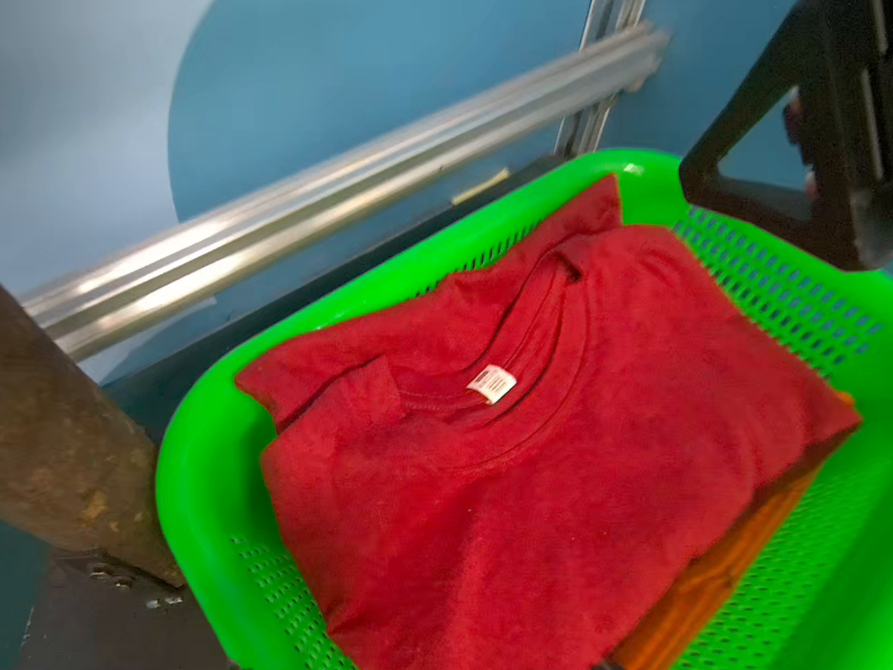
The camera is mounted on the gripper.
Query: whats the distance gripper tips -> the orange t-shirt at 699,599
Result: ~0.221 m
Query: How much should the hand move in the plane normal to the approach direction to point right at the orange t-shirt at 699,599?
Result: 0.147 m right; 0.117 m down
